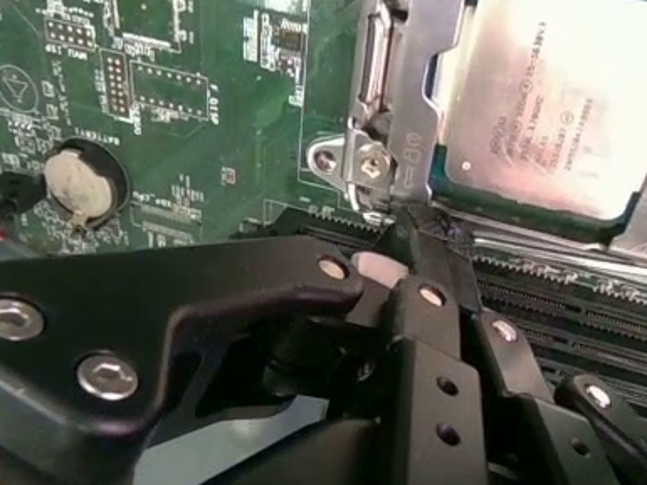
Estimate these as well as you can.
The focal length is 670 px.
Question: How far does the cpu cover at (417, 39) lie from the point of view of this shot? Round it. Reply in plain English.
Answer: The distance between the camera and the cpu cover at (417, 39) comes out to 0.13 m.

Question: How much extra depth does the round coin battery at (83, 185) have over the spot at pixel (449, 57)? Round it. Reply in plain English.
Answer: The depth of the round coin battery at (83, 185) minus the depth of the spot at pixel (449, 57) comes out to 0.05 m.

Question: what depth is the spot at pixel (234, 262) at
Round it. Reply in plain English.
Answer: Looking through the camera, the spot at pixel (234, 262) is about 0.10 m away.

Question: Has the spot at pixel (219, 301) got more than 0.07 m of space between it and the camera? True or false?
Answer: true

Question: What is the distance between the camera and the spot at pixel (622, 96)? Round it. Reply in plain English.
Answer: The spot at pixel (622, 96) sits 0.12 m from the camera.

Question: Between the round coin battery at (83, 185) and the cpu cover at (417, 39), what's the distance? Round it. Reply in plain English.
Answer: The segment joining the round coin battery at (83, 185) and the cpu cover at (417, 39) has a length of 0.10 m.

